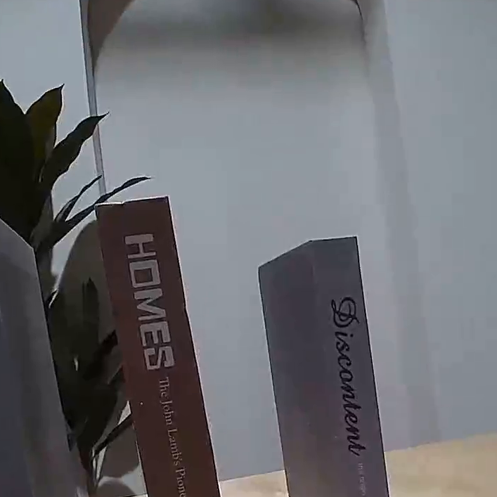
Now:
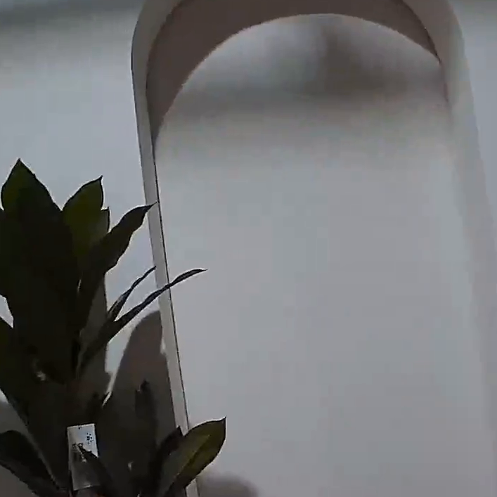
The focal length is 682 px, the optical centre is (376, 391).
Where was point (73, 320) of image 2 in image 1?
[30, 218]
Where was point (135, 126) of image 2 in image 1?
[81, 49]
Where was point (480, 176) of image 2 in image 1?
[394, 110]
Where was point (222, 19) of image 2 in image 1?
out of view
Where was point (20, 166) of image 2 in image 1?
out of view
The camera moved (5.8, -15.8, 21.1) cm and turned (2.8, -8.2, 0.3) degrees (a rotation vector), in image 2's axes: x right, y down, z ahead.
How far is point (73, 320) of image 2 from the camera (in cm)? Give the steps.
Match in image 1: (30, 218)
Lens distortion: too large to triangulate
Estimated depth ≈ 128.2 cm
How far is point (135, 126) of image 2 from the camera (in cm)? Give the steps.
Match in image 1: (81, 49)
Lens distortion: too large to triangulate
Estimated depth ≈ 150.3 cm
